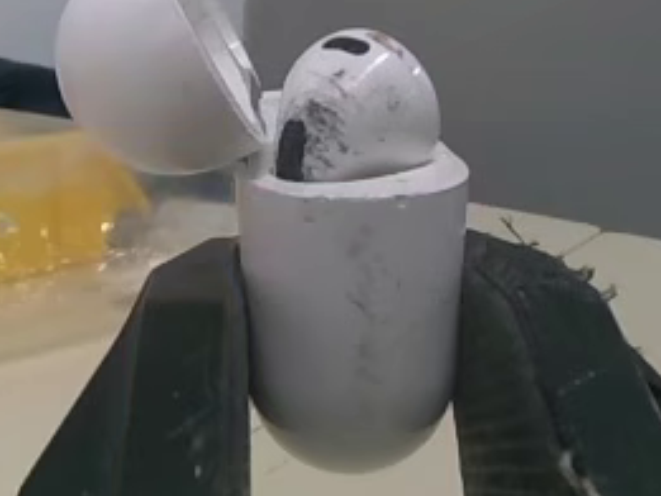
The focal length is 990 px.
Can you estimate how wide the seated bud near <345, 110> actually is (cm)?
1.3cm

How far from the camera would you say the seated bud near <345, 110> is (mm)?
82mm

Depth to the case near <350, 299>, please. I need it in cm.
8.1cm

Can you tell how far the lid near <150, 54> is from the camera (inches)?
3.2in

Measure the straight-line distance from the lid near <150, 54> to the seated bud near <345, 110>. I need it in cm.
1.7cm

